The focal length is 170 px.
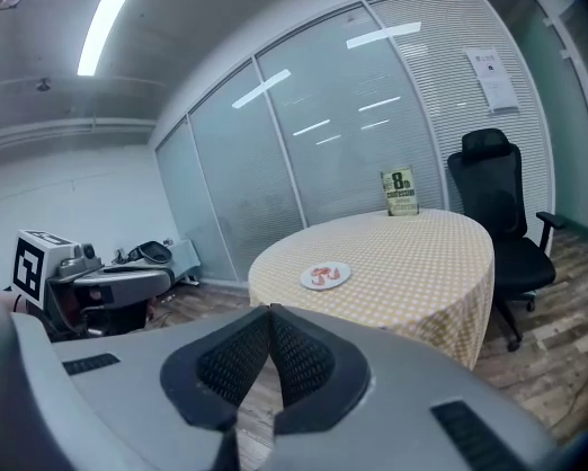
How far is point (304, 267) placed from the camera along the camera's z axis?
0.623 metres

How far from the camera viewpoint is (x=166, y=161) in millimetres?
1975

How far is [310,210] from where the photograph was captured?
142.2 centimetres

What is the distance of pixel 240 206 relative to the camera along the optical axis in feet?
5.540

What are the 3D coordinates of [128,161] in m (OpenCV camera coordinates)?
(-2.534, -1.123, 1.761)

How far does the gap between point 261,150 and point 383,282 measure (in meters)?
1.408

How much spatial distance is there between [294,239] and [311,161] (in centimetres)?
67.3

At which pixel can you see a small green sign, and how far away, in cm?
(399,193), 83.8 cm

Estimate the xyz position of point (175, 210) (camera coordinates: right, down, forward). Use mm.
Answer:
(-1818, -372, 2212)

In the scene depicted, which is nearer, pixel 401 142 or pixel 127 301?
pixel 127 301

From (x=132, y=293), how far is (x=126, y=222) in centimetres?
279.1

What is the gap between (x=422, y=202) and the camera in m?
1.067

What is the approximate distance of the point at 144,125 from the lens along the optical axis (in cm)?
169.5

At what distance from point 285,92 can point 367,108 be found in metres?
0.673

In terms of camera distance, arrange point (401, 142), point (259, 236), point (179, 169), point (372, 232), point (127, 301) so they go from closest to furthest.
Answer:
1. point (127, 301)
2. point (372, 232)
3. point (401, 142)
4. point (259, 236)
5. point (179, 169)

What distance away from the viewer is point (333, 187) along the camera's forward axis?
1.285 m

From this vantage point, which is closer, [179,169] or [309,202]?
[309,202]

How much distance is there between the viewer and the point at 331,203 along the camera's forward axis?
1.333 meters
